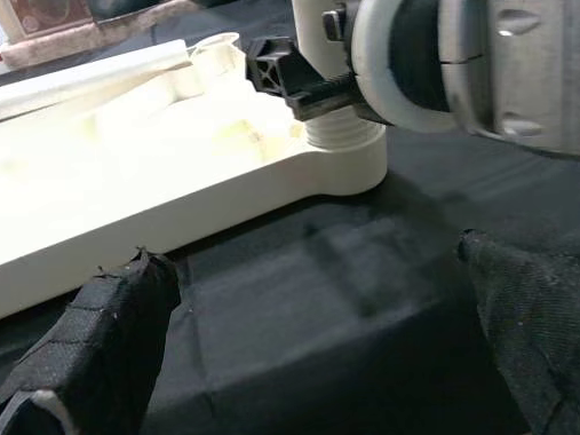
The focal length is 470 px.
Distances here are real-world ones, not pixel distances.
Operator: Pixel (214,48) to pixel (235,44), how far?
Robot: 1.1 in
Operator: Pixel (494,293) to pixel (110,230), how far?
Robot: 8.6 in
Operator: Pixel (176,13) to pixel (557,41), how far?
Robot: 44.0 in
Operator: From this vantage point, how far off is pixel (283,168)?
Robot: 10.8 in
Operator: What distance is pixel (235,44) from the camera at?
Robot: 20.5 in
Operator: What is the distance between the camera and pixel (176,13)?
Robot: 42.4 in
